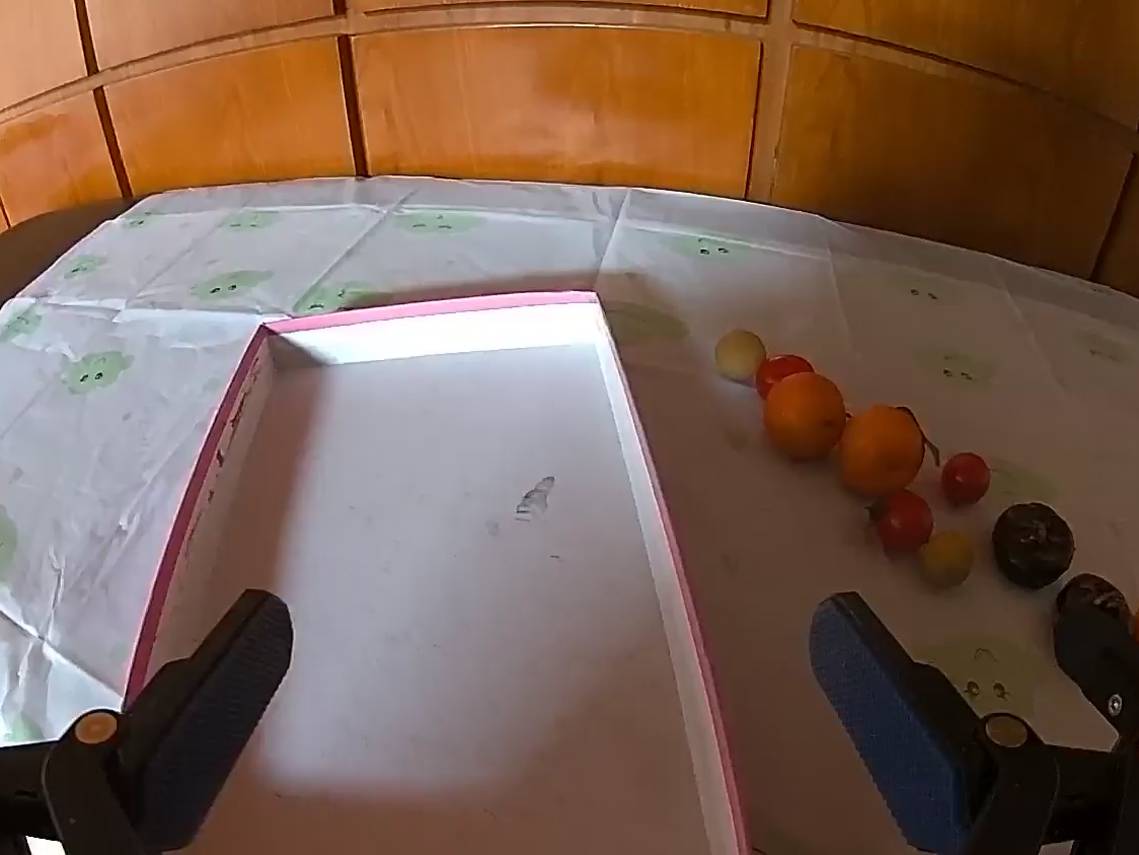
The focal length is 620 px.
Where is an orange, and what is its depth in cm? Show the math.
Pixel: (805, 414)
Edges: (799, 373), (810, 458)
Apparent span = √((810 - 799)² + (458 - 373)²) = 86 px
Physical span ≈ 3.9 cm
Depth = focal length × physical span / apparent span = 620 × 3.9 / 86 = 28.1 cm
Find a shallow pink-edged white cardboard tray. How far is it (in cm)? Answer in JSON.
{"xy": [483, 785], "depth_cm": 16.9}
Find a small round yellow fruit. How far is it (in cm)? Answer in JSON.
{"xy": [737, 355], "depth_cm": 31.3}
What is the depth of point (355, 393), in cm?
31.1
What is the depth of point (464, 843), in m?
0.15
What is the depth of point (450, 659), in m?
0.20
